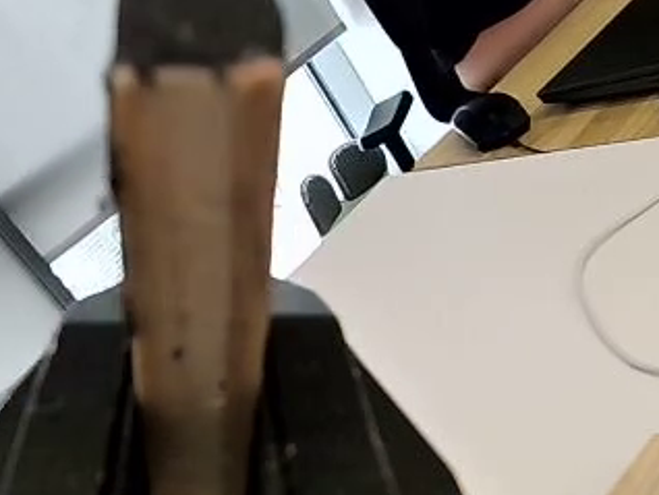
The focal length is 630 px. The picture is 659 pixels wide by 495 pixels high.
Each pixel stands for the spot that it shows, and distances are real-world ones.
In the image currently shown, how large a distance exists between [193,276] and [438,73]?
3.694ft

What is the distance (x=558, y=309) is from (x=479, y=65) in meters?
0.69

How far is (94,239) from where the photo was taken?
1423mm

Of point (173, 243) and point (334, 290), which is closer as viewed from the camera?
point (173, 243)

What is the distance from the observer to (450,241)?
1.805 ft

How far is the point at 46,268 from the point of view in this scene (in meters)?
1.31

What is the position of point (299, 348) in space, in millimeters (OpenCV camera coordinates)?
(-4, 12, 74)

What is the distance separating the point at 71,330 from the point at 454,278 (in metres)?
0.45

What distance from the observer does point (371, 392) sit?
0.07m

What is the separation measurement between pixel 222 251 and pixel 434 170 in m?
0.64

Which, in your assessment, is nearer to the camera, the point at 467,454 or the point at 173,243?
the point at 173,243

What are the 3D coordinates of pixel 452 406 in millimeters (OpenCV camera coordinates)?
(70, 93, 391)

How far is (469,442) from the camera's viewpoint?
14.25 inches

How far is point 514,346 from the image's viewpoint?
0.41 meters

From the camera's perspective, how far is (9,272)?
1.27 metres

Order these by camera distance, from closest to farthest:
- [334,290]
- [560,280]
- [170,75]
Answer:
[170,75] < [560,280] < [334,290]

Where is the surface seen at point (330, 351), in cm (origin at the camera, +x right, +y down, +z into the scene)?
(0.0, 1.2, 7.5)

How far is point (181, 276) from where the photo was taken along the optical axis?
0.06 meters

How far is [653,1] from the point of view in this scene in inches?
27.49

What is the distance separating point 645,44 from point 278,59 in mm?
652

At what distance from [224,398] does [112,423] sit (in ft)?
0.04

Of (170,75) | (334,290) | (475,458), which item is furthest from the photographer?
(334,290)

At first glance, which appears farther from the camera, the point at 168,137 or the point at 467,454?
the point at 467,454
